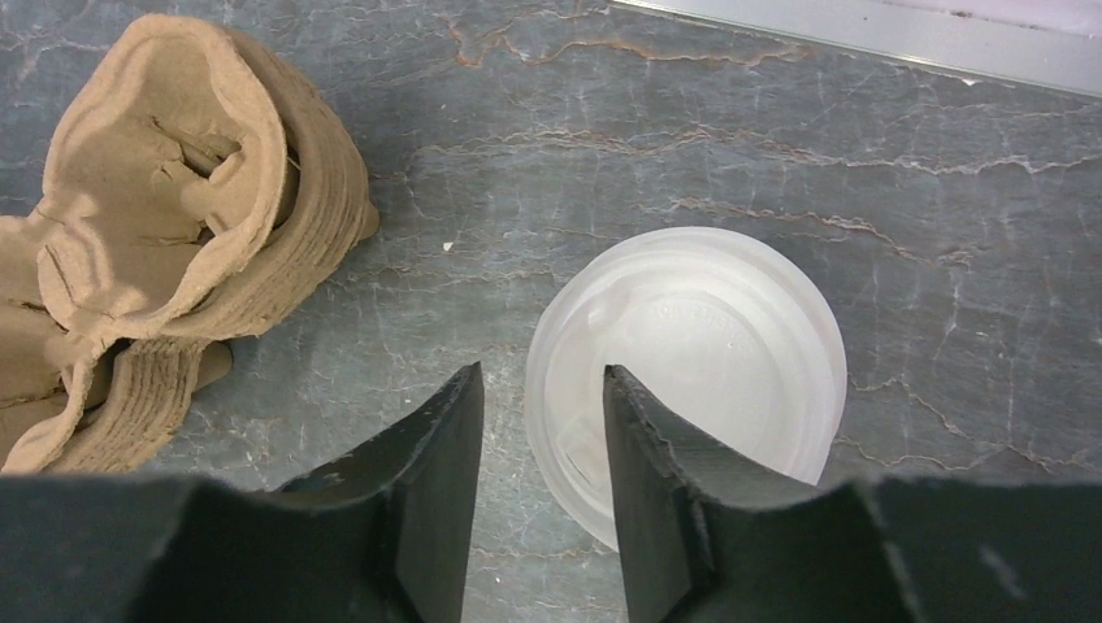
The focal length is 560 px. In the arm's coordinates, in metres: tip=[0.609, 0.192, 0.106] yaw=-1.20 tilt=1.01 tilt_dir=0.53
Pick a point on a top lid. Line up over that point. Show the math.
Top lid: pixel (689, 364)
Where the gripper would land: (566, 375)
Error right in the picture: about 0.038 m
Error up in the picture: about 0.004 m
Picture right, in the arm's axes = (cos(yaw), sin(yaw)) = (cos(-1.20), sin(-1.20)) = (0.362, -0.932)
Picture up, in the arm's axes = (-sin(yaw), cos(yaw)) = (0.932, 0.362)
Move = error right * picture right + error up * picture up = 0.038 * (0.362, -0.932) + 0.004 * (0.932, 0.362) = (0.017, -0.034) m
Goal = tip + move = (0.609, 0.192) + (0.017, -0.034) = (0.626, 0.158) m
Length of the move = sqrt(0.017^2 + (-0.034)^2) = 0.038 m
Lined up already (within 0.02 m)? 0.038 >= 0.02, so no
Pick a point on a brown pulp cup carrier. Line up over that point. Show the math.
Brown pulp cup carrier: pixel (169, 196)
Where the gripper would land: (566, 375)
Error right in the picture: about -0.179 m
Error up in the picture: about 0.077 m
Picture right, in the arm's axes = (cos(yaw), sin(yaw)) = (cos(-1.20), sin(-1.20)) = (0.362, -0.932)
Picture up, in the arm's axes = (-sin(yaw), cos(yaw)) = (0.932, 0.362)
Move = error right * picture right + error up * picture up = -0.179 * (0.362, -0.932) + 0.077 * (0.932, 0.362) = (0.007, 0.195) m
Goal = tip + move = (0.609, 0.192) + (0.007, 0.195) = (0.616, 0.387) m
Length of the move = sqrt(0.007^2 + 0.195^2) = 0.195 m
Lined up already (within 0.02 m)? 0.195 >= 0.02, so no
